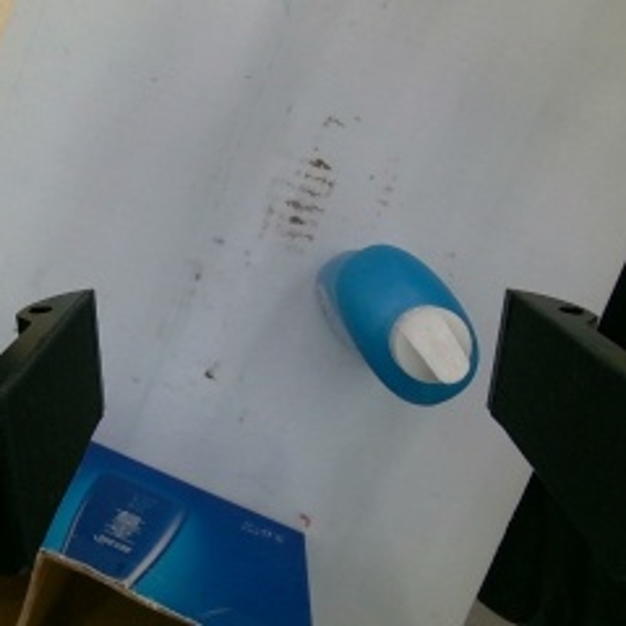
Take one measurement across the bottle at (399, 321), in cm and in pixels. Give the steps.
Physical size ≈ 4.9 cm
Opposite edges: (364, 354), (443, 282)
Size in pixels = √((443 - 364)² + (354 - 282)²) = 107 px
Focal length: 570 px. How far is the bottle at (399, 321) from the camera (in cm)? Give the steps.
Depth = focal length · physical size / size in pixels = 570 · 4.9 / 107 = 26.1 cm
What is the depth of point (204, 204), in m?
0.433
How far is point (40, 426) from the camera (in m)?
0.081
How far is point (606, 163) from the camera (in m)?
0.416
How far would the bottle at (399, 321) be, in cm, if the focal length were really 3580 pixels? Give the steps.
Depth = focal length · physical size / size in pixels = 3580 · 4.9 / 107 = 163.9 cm
